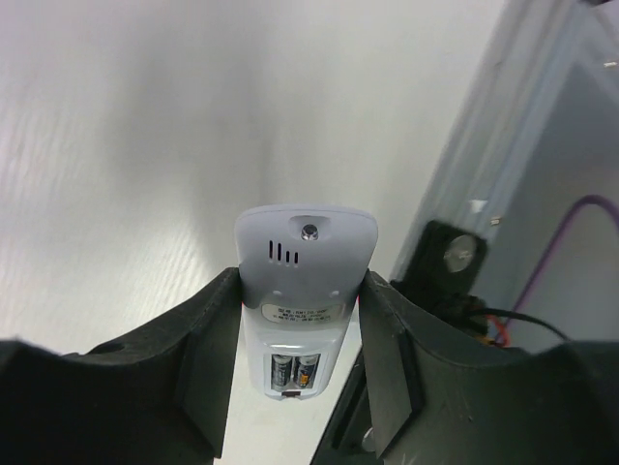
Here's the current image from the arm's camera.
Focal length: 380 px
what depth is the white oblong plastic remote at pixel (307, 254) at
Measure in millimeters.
About 122 mm from the camera.

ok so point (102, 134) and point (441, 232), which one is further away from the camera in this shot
Point (441, 232) is more distant.

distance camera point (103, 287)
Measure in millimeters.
That's 186 mm.

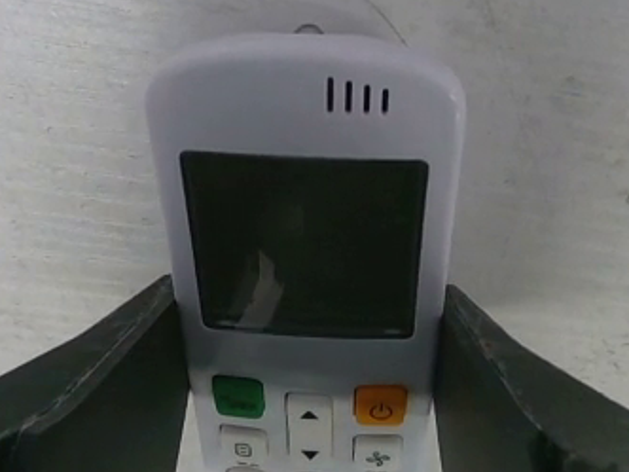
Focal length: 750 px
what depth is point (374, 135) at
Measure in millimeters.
About 105 mm from the camera.

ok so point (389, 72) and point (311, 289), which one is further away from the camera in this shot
Point (311, 289) is more distant.

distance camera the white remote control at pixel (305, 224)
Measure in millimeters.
That's 116 mm.

